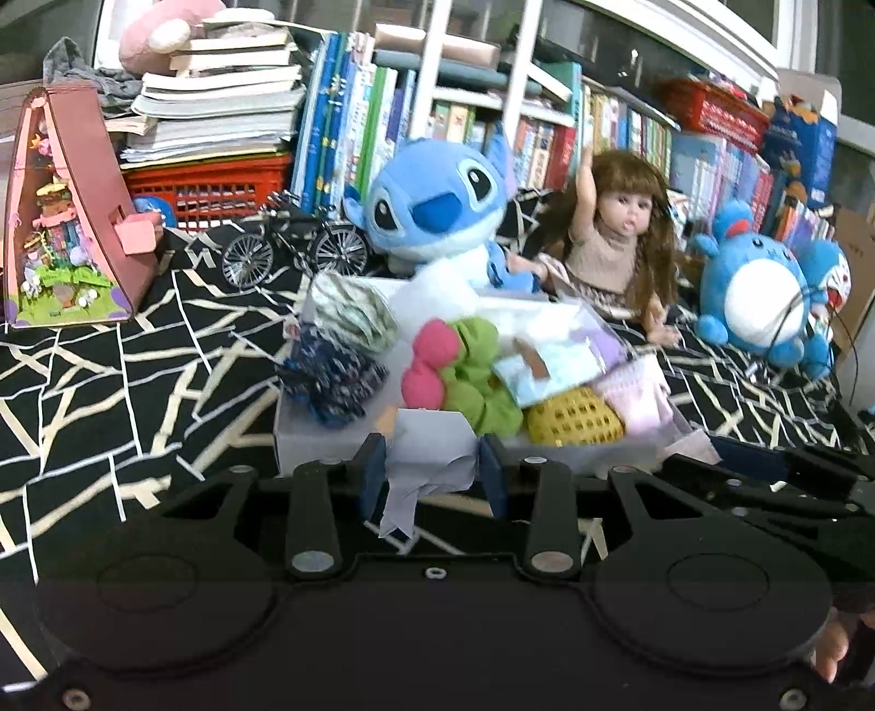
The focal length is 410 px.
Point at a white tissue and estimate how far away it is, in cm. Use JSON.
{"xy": [432, 450], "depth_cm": 14.6}
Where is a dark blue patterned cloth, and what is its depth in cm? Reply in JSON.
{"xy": [329, 376], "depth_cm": 25.8}
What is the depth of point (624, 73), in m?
0.683
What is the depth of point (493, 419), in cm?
27.0
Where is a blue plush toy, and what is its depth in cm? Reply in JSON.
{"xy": [438, 200], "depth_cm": 36.5}
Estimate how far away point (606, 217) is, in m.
0.455
